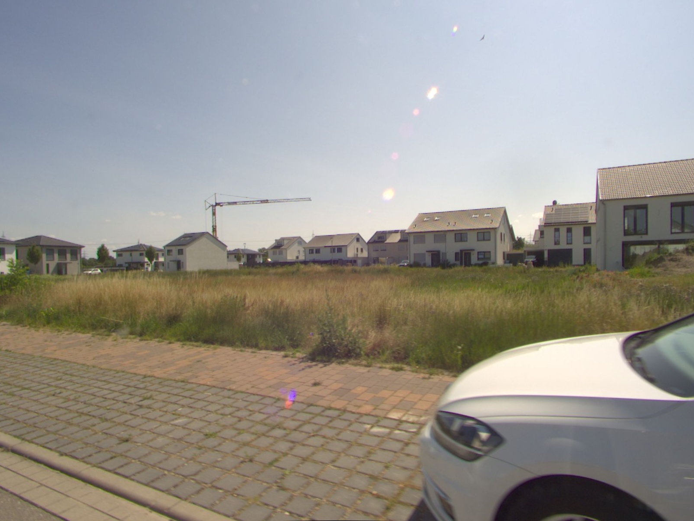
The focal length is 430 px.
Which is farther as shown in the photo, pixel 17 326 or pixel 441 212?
pixel 441 212

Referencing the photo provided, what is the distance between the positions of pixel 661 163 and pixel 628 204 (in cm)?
766

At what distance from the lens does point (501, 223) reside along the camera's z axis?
67578mm

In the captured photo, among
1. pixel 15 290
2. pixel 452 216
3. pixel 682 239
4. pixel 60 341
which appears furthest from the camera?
pixel 452 216

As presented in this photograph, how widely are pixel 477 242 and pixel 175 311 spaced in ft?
202

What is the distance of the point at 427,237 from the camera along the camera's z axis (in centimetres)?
6915

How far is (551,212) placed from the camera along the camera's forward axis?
63.9 metres

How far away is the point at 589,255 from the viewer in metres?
58.5

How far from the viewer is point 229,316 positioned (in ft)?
26.5

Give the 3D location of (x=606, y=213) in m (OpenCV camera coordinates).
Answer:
(21.63, -3.71, 36.18)

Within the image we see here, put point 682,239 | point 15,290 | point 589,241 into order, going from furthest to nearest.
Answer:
point 589,241 → point 682,239 → point 15,290

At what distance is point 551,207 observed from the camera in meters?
65.4

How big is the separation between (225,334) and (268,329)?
798 millimetres

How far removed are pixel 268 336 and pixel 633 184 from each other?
132 ft

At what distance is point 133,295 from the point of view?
9.59m

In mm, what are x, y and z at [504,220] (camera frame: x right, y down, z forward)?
(25844, -6311, 70708)

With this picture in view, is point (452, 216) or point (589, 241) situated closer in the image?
point (589, 241)

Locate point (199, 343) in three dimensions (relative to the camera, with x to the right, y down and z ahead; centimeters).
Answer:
(-258, 140, 736)

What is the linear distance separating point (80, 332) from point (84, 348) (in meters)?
1.81

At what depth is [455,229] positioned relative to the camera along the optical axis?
2627 inches

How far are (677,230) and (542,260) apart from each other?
31.3m

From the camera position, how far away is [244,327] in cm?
749
